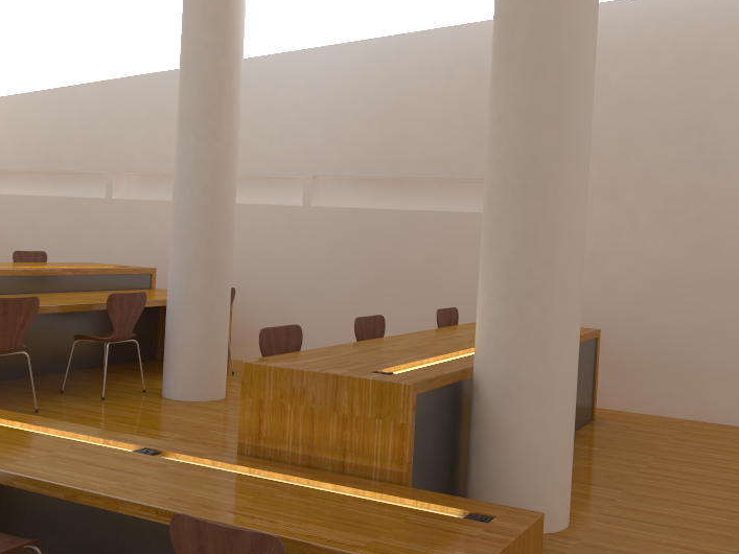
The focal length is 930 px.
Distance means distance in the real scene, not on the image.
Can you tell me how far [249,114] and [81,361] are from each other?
2581 millimetres

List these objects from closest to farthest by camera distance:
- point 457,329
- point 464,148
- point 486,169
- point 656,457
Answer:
point 486,169 → point 656,457 → point 457,329 → point 464,148

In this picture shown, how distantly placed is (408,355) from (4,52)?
720 centimetres

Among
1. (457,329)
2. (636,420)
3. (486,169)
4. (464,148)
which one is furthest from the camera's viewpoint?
(464,148)

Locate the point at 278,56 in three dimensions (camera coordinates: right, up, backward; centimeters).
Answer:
(-79, 191, -796)

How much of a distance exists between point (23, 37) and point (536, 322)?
764 centimetres

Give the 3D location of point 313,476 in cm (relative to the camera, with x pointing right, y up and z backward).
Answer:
(-21, -75, -352)

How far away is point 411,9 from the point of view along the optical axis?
7.53 metres

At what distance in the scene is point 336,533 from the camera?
2862 mm

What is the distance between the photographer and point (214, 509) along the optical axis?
302 centimetres

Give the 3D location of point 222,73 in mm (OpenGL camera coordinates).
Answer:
(-971, 1340, -6043)

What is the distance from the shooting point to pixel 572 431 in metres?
3.83

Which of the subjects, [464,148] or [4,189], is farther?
[4,189]

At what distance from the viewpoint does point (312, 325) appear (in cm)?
785

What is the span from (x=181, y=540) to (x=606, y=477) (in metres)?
2.72

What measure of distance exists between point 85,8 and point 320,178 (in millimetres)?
3131

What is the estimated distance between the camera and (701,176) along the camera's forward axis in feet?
21.2

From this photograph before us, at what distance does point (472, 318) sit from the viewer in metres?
7.21

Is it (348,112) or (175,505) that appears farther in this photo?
(348,112)

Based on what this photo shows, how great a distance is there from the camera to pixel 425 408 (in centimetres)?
363

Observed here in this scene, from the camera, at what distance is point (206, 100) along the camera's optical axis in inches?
237

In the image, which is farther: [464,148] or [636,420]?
[464,148]

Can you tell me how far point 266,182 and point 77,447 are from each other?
4.82m
